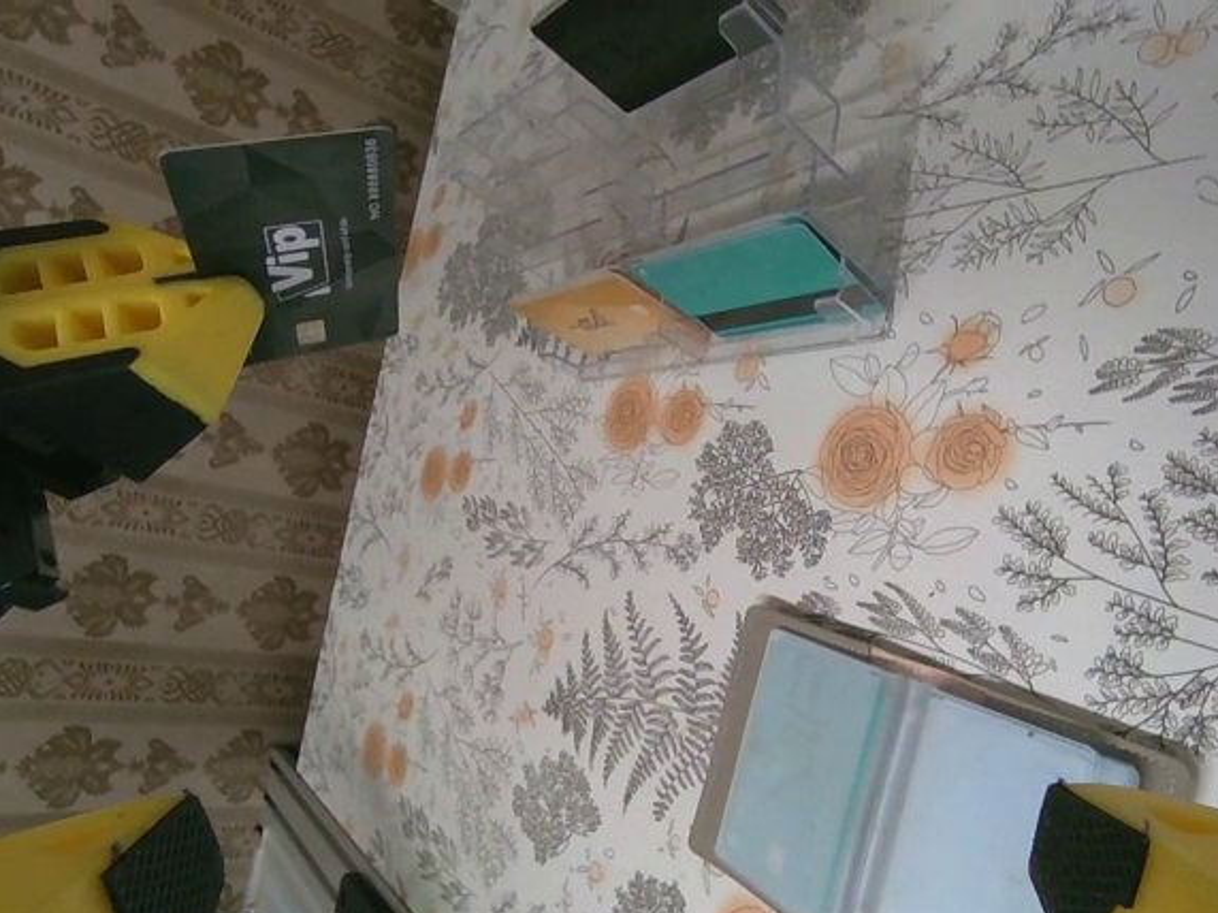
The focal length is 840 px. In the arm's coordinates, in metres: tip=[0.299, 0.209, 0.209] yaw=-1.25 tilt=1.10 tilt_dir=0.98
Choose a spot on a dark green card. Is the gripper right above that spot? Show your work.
Dark green card: at (295, 225)
Going straight down, the gripper lands at: (1216, 803)
Gap right in the image ≈ -0.118 m
Gap up in the image ≈ 0.151 m
Image right, in the arm's axes = (cos(yaw), sin(yaw)) = (cos(-1.25), sin(-1.25)) = (0.315, -0.949)
Image up, in the arm's axes = (-sin(yaw), cos(yaw)) = (0.949, 0.315)
Move = gap right × image right + gap up × image up = -0.118 × (0.315, -0.949) + 0.151 × (0.949, 0.315) = (0.106, 0.160) m
New position = tip + move = (0.299, 0.209) + (0.106, 0.160) = (0.405, 0.369) m
Distance to move = √(0.106² + 0.160²) = 0.192 m
Lined up (within 0.02 m)? 0.192 ≥ 0.02, so no
